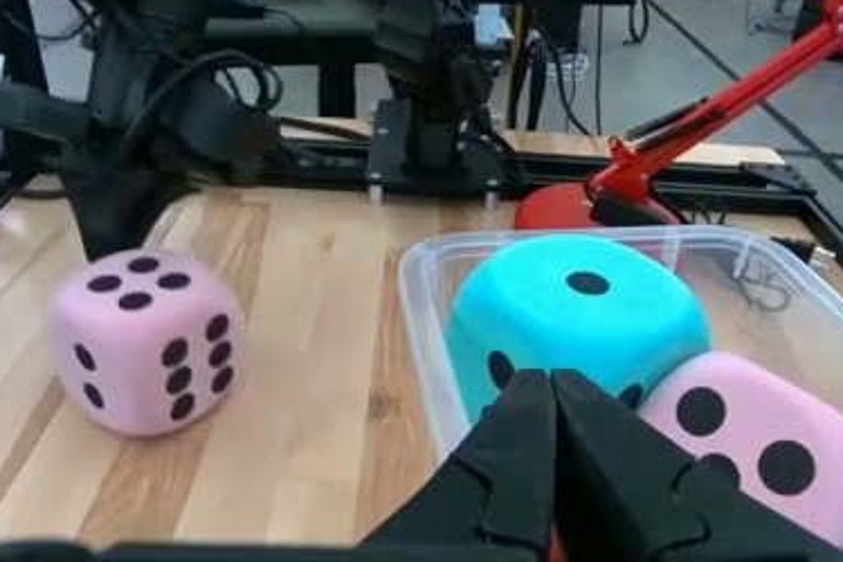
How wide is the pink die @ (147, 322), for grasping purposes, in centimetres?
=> The real width of the pink die @ (147, 322) is roughly 10.3cm.
